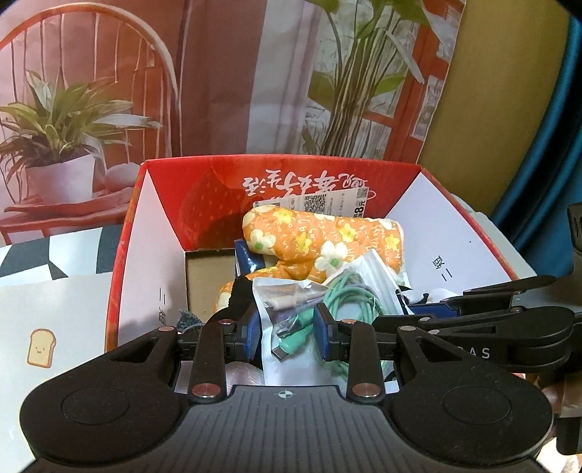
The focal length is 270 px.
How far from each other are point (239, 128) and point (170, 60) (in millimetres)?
149

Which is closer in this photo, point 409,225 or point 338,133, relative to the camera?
point 409,225

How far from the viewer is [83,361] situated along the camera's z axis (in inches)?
6.77

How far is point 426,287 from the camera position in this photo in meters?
0.240

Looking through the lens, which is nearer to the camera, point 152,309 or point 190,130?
point 152,309

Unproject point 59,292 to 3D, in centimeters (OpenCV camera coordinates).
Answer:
(-24.3, 5.2, 21.1)

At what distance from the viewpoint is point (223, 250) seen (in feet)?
0.920

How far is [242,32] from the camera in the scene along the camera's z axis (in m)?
0.266

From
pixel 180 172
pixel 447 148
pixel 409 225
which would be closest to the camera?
pixel 180 172

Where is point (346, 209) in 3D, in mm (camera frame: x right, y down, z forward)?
(63, -37, 277)

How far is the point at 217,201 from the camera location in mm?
232

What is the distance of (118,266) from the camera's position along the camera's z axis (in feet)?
0.393

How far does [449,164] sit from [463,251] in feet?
1.338

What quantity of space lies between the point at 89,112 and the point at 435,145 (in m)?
0.631

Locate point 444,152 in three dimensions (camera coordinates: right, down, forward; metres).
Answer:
(0.347, -0.201, 0.497)

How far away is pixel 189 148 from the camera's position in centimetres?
36.6

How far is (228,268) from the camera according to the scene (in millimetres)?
269

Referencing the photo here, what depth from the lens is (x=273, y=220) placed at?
21.7 centimetres

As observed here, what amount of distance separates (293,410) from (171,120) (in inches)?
14.87

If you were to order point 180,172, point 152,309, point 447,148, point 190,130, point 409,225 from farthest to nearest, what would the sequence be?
point 447,148 > point 190,130 > point 409,225 > point 180,172 > point 152,309

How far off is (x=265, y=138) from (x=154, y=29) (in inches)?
9.42

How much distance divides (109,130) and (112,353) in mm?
350

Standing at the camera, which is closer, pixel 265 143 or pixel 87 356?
pixel 87 356
